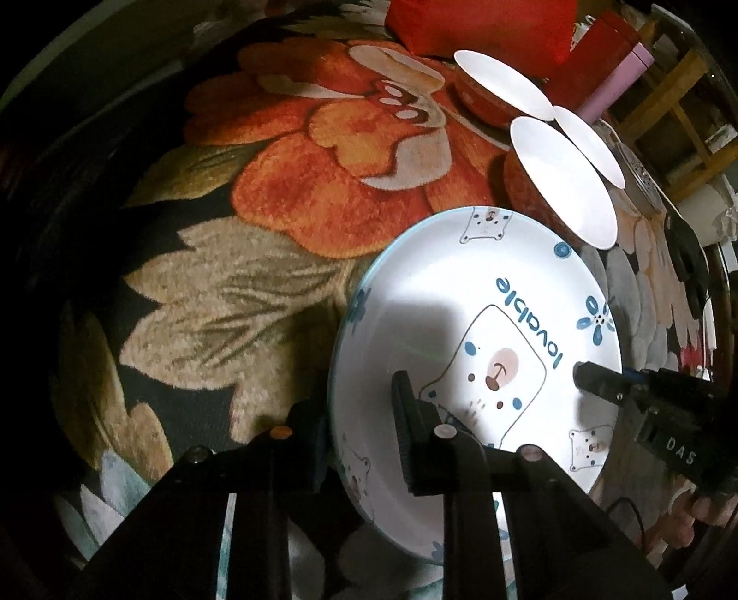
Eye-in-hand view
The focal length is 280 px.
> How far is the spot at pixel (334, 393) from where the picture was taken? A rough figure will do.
9 centimeters
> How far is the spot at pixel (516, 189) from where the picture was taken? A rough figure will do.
16 centimeters
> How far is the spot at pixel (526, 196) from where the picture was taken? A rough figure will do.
15 centimeters
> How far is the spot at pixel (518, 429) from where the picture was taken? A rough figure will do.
14 centimeters
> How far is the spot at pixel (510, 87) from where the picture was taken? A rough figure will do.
20 centimeters
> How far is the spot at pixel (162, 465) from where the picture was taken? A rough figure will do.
10 centimeters
